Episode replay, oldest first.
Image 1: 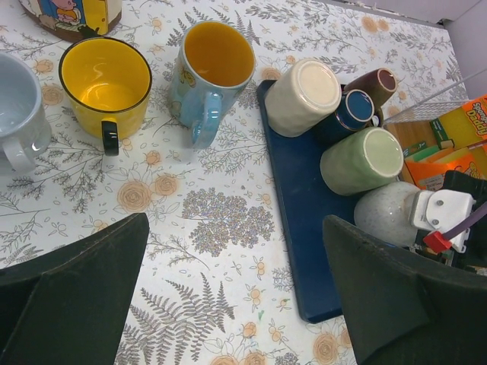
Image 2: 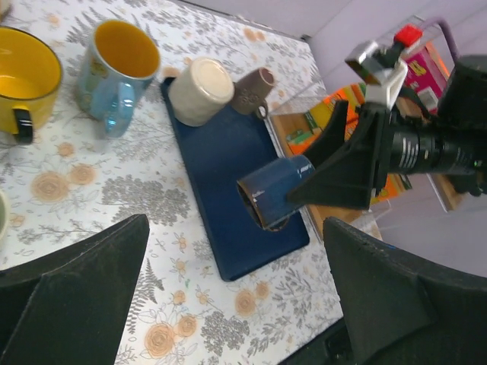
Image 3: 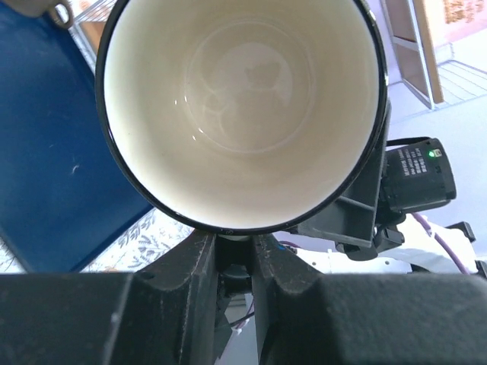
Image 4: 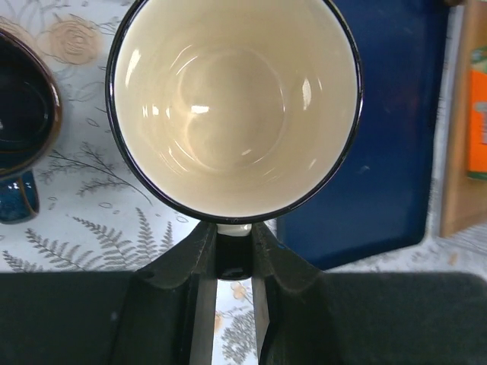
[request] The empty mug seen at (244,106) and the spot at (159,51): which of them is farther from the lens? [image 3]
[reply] The empty mug seen at (244,106).
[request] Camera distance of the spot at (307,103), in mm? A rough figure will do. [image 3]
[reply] Roughly 133 mm.
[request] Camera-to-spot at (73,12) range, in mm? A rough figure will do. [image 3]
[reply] Roughly 433 mm.
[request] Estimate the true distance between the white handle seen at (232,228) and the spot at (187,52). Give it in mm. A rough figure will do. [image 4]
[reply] Roughly 73 mm.
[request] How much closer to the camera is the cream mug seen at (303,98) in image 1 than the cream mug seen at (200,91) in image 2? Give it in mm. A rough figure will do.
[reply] 68 mm.
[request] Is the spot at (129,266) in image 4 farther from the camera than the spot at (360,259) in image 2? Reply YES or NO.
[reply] YES.
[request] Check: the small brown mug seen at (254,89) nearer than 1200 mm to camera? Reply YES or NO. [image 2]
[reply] YES.
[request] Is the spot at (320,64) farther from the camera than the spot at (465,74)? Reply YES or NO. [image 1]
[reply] NO.
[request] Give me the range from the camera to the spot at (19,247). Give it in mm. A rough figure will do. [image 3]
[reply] Roughly 290 mm.
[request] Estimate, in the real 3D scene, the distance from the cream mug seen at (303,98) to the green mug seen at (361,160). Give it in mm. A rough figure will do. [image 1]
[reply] Roughly 113 mm.
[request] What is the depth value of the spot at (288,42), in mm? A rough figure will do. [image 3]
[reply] Roughly 125 mm.
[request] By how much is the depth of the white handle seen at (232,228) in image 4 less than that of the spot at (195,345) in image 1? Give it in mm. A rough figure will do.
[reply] 228 mm.
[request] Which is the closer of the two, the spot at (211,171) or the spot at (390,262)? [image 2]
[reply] The spot at (390,262).
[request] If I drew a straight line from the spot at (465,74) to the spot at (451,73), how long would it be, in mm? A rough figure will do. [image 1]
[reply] Roughly 51 mm.
